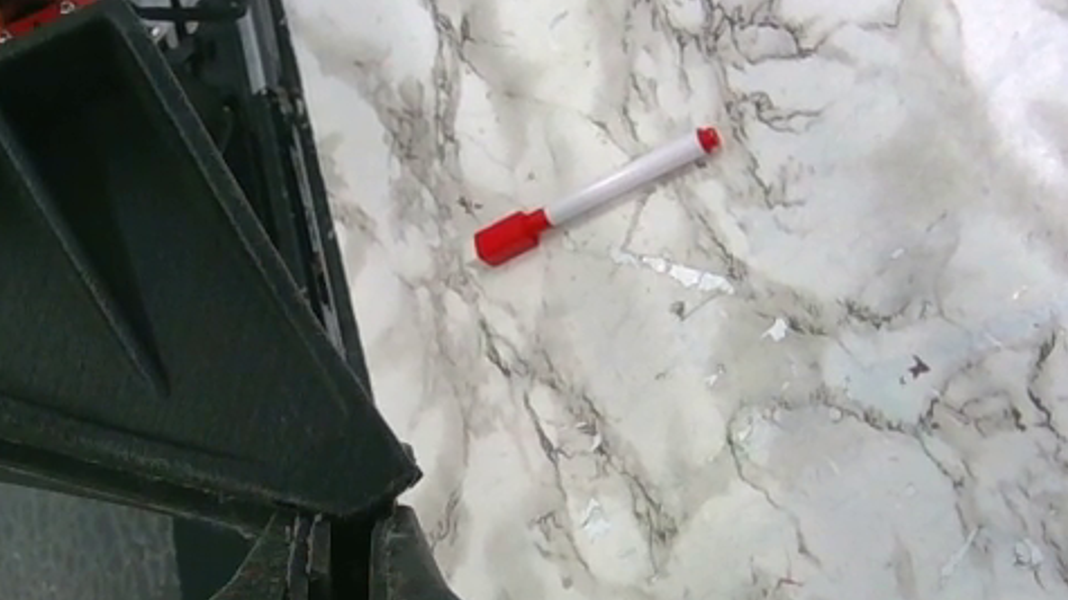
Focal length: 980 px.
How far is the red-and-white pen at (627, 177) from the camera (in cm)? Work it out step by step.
Actual size: about 10.4 cm
Opposite edges: (478, 253), (715, 134)
Size in pixels = sqrt((715 - 478)^2 + (253 - 134)^2) = 265 px
Distance from the camera = focal length * actual size / size in pixels = 980 * 10.4 / 265 = 38.5 cm
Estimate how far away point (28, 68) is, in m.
0.13
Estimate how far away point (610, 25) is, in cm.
40.1
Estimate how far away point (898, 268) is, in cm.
30.9
